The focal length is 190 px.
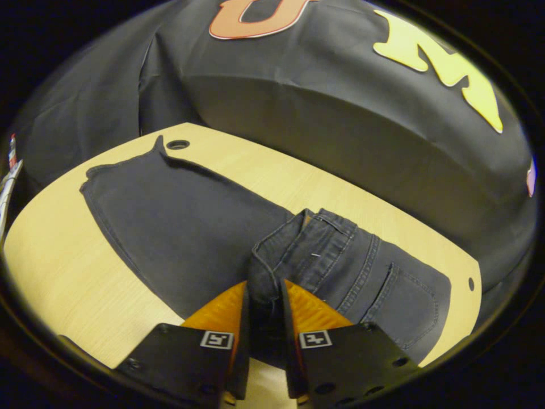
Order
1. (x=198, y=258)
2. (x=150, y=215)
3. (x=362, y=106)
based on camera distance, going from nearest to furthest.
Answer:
(x=198, y=258), (x=150, y=215), (x=362, y=106)

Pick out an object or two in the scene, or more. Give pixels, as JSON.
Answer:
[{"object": "waist", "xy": [320, 250]}, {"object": "wooden table", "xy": [53, 267]}]

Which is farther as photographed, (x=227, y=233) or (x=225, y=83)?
(x=225, y=83)

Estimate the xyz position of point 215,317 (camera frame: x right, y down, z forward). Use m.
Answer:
(-0.031, 0.071, 0.079)

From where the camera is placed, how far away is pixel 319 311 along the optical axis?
0.087 m

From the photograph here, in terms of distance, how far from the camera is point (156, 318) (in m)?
0.113

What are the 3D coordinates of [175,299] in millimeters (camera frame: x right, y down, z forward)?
(-91, 102, 131)

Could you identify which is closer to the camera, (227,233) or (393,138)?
(227,233)

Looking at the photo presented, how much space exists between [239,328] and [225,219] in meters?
0.167

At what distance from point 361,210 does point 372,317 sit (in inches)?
9.99

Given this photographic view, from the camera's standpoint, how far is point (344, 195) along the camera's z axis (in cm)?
37.4

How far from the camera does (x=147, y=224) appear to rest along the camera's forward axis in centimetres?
18.6

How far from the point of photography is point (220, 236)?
20.2 cm

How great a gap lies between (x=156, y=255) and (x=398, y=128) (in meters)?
0.467

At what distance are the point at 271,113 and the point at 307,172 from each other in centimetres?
18.0

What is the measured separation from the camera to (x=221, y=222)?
219mm

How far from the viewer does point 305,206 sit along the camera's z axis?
312 mm

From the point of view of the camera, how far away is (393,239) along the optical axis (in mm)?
297
